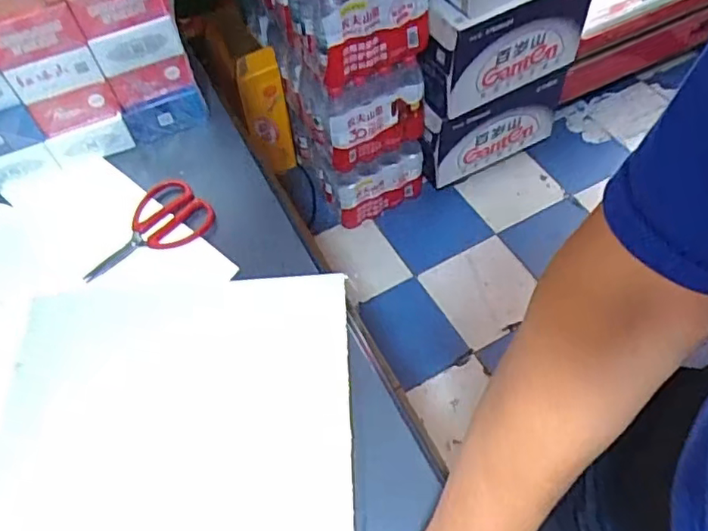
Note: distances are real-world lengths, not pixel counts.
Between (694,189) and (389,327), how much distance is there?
45.76 inches

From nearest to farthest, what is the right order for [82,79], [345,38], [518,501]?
[518,501] < [82,79] < [345,38]

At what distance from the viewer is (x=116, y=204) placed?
2.224 feet

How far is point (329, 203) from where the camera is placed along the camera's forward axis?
155.3 cm

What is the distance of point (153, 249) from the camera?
634 millimetres

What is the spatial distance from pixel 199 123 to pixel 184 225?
5.69 inches

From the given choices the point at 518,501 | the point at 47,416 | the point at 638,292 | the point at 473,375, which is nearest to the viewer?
the point at 638,292

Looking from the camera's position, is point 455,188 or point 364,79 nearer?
point 364,79

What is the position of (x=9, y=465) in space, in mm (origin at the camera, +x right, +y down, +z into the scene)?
(-299, 173, 516)

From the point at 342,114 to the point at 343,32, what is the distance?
186 millimetres

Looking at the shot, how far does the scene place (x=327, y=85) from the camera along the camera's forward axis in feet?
4.21

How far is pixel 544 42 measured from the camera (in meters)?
1.33

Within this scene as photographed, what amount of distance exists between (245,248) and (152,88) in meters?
0.22

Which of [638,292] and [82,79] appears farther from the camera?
[82,79]

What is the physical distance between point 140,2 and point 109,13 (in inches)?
1.33

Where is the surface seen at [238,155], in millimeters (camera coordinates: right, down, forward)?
(-135, -129, 698)

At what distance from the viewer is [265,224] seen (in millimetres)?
673

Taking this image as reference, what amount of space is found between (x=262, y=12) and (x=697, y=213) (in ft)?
4.48

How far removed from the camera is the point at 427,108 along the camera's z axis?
139.6cm

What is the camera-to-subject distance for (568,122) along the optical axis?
1656 mm

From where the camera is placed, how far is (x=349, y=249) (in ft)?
4.97

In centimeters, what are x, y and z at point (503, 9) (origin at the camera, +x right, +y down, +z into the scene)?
(30.7, -52.7, 122.6)

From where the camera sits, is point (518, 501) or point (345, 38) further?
point (345, 38)
